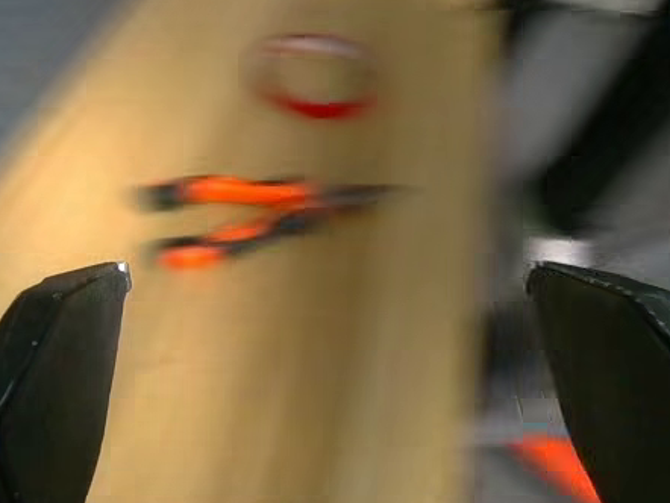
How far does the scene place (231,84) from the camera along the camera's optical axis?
0.411m

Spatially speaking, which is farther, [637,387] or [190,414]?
[190,414]

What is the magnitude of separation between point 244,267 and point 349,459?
0.375 ft

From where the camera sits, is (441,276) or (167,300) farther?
(441,276)

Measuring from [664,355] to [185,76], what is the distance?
1.264 feet

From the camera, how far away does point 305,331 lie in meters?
0.316

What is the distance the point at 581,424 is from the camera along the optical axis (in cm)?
9.1

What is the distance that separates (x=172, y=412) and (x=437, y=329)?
0.148m

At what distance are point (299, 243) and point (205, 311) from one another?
71mm

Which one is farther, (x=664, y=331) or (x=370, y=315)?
(x=370, y=315)

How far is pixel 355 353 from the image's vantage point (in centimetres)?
31.6

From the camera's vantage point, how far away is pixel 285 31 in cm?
45.9

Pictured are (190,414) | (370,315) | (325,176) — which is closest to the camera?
(190,414)

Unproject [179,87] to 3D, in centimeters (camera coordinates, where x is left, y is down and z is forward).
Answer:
(10.6, -11.3, 39.9)

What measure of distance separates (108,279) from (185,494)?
0.643ft

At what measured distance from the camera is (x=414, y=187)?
1.290 ft

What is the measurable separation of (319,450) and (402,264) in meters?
0.121

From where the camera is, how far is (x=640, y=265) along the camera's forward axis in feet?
1.410

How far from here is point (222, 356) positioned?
0.297m

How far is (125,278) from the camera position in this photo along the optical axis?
103mm

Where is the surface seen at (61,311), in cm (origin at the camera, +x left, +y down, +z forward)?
(3.5, 0.8, 7.4)

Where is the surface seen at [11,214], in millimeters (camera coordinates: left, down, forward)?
(177, -20, 312)

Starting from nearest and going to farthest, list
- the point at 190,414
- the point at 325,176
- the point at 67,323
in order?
the point at 67,323 < the point at 190,414 < the point at 325,176
